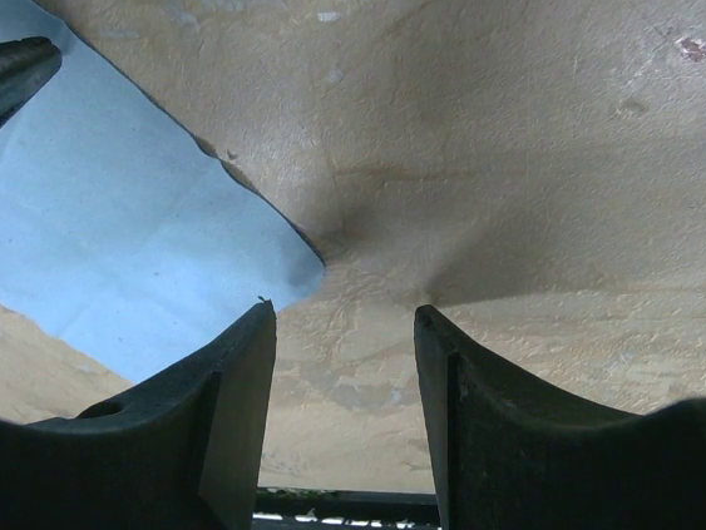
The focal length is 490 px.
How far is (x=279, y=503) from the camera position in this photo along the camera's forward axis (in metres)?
0.288

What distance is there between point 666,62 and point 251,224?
0.360 ft

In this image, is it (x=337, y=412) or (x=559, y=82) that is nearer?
(x=559, y=82)

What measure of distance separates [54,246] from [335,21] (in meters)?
0.133

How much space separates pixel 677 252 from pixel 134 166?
0.150m

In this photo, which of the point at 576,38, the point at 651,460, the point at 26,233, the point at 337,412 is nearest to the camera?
the point at 651,460

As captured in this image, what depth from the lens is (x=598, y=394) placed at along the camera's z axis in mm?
166

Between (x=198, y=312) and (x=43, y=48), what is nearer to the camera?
(x=43, y=48)

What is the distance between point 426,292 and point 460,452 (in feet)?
0.225

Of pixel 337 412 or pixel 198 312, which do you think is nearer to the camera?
pixel 198 312

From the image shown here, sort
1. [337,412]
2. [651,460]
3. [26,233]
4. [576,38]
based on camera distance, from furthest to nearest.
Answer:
[337,412] > [26,233] > [576,38] > [651,460]

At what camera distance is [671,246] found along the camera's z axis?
12.4 centimetres

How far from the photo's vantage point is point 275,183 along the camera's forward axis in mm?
137

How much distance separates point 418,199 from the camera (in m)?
0.131

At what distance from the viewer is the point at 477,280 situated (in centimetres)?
14.4

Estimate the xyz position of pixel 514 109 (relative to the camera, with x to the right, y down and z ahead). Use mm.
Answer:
(36, -35, 110)

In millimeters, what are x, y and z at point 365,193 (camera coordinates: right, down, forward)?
(3, -19, 133)

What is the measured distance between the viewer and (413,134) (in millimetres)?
119

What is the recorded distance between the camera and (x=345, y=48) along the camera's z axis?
109mm

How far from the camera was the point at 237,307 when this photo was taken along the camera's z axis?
0.577 feet

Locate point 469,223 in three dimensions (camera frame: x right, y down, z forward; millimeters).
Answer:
(31, -11, 132)

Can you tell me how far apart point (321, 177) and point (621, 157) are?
7.3cm

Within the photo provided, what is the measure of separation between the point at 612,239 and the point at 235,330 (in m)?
0.099
